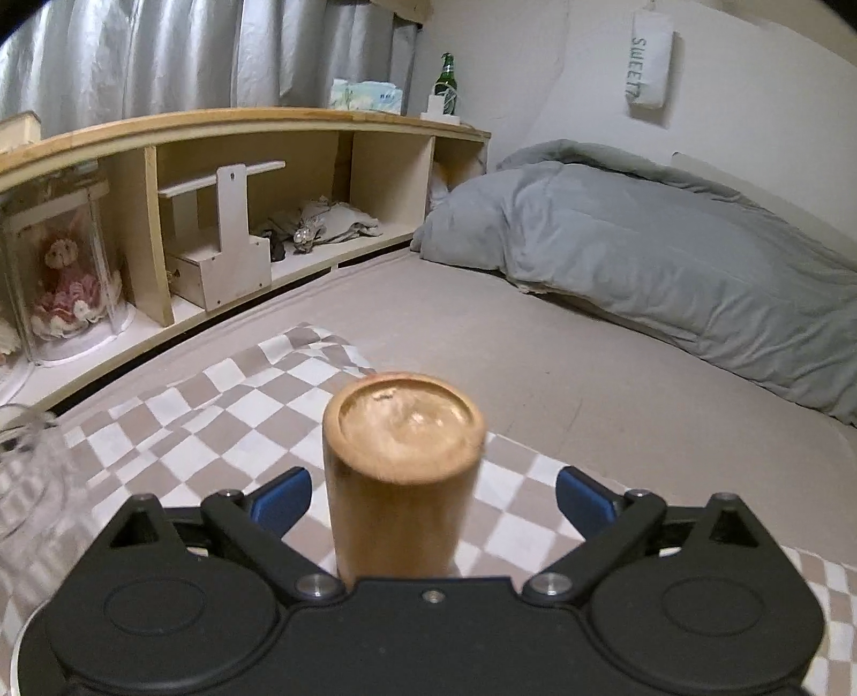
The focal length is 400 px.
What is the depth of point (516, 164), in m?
0.968
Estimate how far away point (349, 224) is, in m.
0.811
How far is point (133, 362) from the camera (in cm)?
42.7
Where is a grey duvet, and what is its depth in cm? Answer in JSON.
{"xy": [668, 250], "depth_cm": 70.2}
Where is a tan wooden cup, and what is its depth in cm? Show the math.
Pixel: (403, 436)
Endpoints: (326, 484), (477, 469)
Size in pixels = √((477 − 326)² + (484 − 469)²) = 152 px
Real size ≈ 6.1 cm
Distance = focal length × real size ÷ size in pixels = 400 × 6.1 ÷ 152 = 16.1 cm
